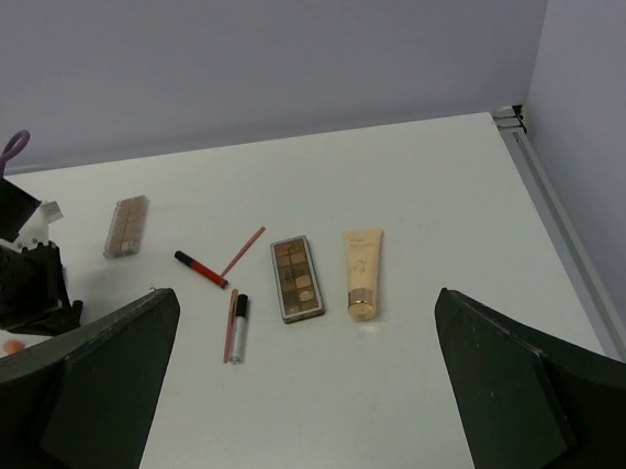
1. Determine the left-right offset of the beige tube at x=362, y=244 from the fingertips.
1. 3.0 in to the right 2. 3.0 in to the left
1. 3.0 in to the right
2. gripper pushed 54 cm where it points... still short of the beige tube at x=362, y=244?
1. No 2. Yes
1. No
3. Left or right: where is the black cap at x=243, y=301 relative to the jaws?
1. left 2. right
1. left
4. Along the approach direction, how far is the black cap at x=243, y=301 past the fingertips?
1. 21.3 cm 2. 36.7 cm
1. 21.3 cm
